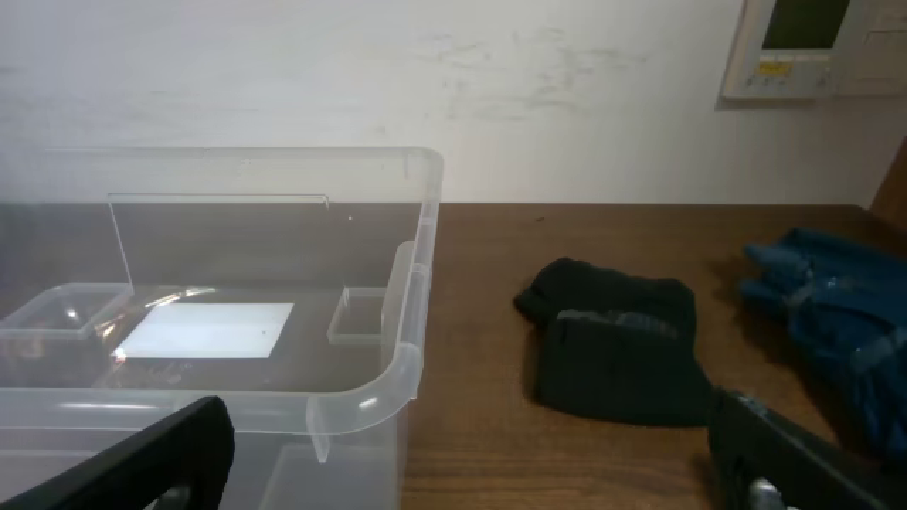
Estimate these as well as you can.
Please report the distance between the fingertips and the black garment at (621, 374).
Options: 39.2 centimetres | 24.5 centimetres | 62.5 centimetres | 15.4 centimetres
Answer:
24.5 centimetres
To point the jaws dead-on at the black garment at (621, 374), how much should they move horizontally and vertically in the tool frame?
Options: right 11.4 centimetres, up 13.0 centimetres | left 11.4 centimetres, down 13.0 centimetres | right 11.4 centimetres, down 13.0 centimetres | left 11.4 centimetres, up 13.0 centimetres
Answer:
right 11.4 centimetres, down 13.0 centimetres
